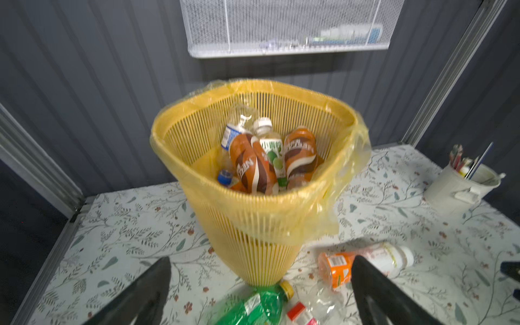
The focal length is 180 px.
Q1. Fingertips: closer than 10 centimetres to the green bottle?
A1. No

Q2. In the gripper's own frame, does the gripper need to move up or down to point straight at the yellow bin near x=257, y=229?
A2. Down

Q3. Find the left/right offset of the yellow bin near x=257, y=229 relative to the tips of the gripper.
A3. Left: 0.1 centimetres

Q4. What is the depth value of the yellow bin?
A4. 19.0 centimetres

